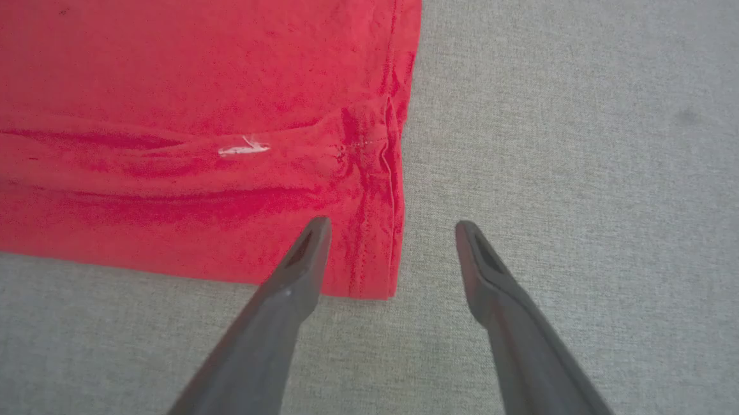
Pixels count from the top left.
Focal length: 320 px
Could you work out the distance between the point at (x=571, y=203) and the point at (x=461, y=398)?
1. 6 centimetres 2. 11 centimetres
2. 11 centimetres
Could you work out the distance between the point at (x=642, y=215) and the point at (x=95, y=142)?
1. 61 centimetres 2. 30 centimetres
2. 30 centimetres
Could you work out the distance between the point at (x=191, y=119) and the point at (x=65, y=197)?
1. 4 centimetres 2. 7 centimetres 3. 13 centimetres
2. 7 centimetres
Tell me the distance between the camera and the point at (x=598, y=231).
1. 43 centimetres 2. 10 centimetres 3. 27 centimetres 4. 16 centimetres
4. 16 centimetres
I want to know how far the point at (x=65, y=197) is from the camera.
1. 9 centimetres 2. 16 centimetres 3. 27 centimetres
2. 16 centimetres
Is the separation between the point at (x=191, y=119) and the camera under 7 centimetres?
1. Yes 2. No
2. No
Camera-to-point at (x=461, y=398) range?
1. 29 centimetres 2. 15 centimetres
2. 15 centimetres
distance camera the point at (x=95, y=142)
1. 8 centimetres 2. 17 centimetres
2. 17 centimetres
